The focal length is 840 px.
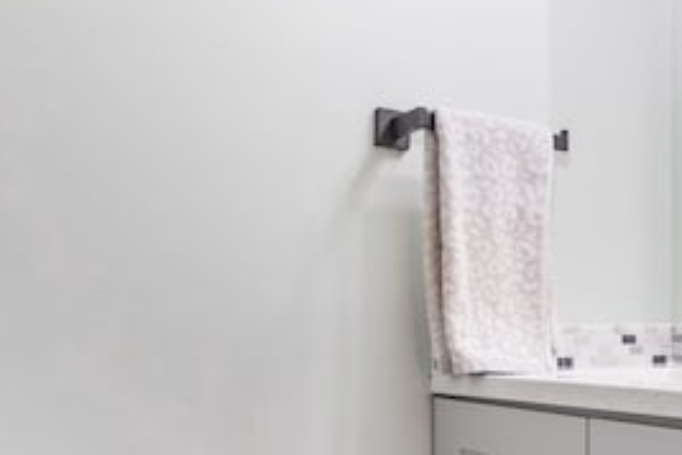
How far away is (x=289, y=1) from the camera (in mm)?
1223

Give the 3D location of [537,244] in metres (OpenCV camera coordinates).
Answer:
(0.30, 0.03, 1.26)

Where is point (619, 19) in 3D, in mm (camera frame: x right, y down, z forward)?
(506, -372, 1534)

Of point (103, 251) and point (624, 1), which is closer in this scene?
point (103, 251)

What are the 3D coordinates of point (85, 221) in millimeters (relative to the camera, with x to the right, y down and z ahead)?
(-304, -2, 1063)

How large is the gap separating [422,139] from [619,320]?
1.61 feet

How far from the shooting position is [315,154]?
1212 mm

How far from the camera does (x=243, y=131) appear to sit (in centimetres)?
117

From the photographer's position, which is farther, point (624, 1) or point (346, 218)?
point (624, 1)

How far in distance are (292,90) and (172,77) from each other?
0.54 feet

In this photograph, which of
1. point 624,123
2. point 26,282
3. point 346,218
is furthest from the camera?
point 624,123

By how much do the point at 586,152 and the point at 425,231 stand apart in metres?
0.40

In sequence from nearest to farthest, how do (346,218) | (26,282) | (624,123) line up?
(26,282)
(346,218)
(624,123)

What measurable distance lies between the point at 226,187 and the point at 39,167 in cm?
22

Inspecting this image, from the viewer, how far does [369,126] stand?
1.25m

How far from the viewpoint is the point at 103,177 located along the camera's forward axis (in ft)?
3.55

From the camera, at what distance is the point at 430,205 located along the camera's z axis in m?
1.21

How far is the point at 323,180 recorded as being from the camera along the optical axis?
1214mm

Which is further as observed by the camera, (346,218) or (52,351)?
(346,218)

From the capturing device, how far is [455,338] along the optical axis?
3.80 ft

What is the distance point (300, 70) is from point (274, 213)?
0.67 ft

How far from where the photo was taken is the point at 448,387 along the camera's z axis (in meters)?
1.22

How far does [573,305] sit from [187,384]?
0.67 metres
